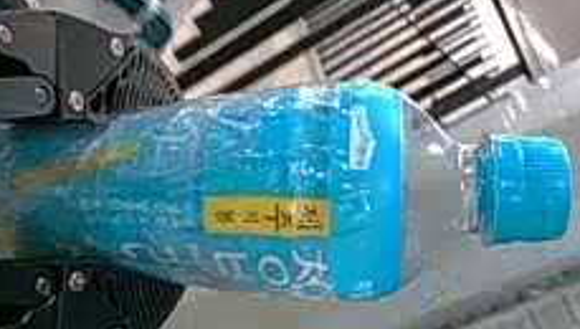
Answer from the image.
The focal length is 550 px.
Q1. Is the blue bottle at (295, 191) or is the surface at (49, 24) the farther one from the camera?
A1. The surface at (49, 24).

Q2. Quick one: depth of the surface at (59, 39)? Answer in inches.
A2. 5.5 inches.

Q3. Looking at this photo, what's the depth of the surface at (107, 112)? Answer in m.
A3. 0.155 meters.

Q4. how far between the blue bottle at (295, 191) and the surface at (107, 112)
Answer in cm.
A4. 6.9 centimeters.

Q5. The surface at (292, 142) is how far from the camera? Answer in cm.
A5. 11.3 centimeters.

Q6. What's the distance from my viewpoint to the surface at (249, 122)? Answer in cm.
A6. 12.3 centimeters.

